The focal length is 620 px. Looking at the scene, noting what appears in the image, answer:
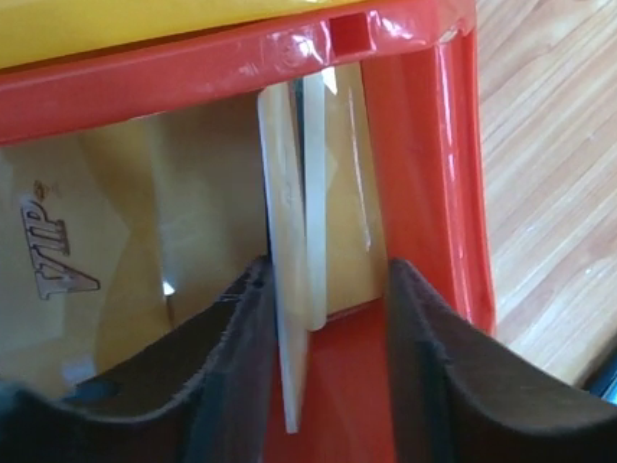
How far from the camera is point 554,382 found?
0.080m

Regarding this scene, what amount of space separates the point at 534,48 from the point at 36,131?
174 mm

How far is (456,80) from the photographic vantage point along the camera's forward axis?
0.522 ft

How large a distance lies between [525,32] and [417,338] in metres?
0.153

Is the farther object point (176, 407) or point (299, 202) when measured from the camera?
point (299, 202)

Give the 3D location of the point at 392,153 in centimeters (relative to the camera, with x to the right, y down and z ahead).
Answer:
(2.5, -2.3, 18.5)

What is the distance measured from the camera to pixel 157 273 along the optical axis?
182mm

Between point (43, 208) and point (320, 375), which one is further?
point (320, 375)

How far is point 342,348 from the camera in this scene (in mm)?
202

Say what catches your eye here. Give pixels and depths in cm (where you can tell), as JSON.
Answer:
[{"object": "red bin", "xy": [147, 82], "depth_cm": 9.8}, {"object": "gold VIP card", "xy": [45, 235], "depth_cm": 16.6}, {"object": "tan credit card", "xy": [290, 322]}]

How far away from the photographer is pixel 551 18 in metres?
0.210

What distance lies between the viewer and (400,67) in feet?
0.546

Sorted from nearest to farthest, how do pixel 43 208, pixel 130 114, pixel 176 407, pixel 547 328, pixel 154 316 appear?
pixel 176 407 → pixel 130 114 → pixel 43 208 → pixel 154 316 → pixel 547 328

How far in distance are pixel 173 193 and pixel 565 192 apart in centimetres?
15.3

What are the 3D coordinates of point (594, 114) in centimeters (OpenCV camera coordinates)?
(10.9, -4.5, 23.1)

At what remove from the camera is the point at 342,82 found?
183 millimetres

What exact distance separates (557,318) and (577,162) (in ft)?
0.225

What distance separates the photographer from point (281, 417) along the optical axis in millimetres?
175
